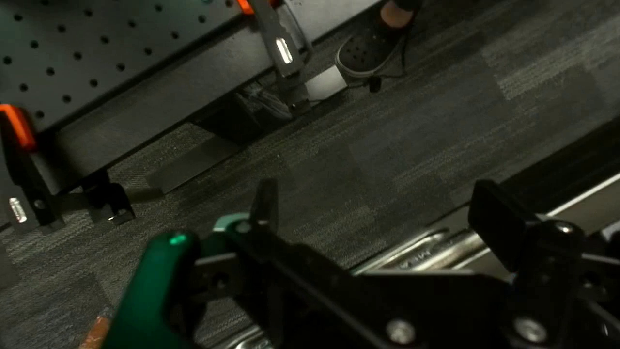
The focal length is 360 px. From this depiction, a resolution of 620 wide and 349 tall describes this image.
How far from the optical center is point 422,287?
9.1 cm

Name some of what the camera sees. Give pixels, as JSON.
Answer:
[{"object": "shiny metal handle", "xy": [407, 252]}]

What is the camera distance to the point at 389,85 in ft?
3.725

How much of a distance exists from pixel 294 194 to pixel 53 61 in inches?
34.05

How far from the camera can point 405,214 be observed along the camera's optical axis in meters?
1.138

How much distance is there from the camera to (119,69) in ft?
0.992

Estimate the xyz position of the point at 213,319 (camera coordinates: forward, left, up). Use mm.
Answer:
(1139, 314, -460)

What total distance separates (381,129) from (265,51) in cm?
86.8

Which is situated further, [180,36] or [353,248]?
[353,248]

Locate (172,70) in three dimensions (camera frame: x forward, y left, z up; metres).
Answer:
(0.310, 0.122, 0.092)

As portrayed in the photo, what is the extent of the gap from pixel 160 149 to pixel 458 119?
95.4 centimetres

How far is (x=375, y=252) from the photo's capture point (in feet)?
3.726

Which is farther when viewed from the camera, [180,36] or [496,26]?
[496,26]

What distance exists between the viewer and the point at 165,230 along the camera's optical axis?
113.5cm

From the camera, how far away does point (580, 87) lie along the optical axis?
113.5cm

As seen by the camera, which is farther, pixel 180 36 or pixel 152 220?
pixel 152 220

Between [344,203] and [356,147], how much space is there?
18.5 centimetres

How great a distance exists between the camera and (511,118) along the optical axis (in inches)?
44.80
